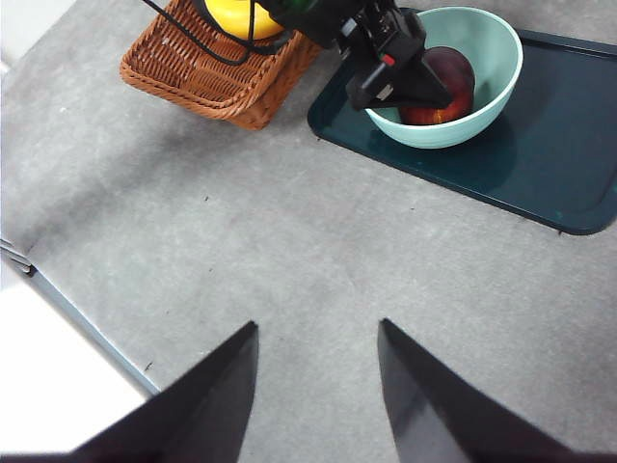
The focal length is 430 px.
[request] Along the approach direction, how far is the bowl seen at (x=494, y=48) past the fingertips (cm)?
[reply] It's 26 cm.
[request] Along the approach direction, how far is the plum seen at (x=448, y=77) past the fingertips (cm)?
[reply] It's 23 cm.
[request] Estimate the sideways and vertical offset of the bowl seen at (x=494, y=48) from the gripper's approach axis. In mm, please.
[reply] It's 136 mm to the right and 81 mm up.
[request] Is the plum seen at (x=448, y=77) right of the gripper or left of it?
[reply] My answer: right.
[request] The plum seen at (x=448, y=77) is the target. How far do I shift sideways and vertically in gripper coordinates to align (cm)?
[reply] To line the gripper up with the plum seen at (x=448, y=77) in its own frame, it should move 10 cm to the right and 6 cm up.
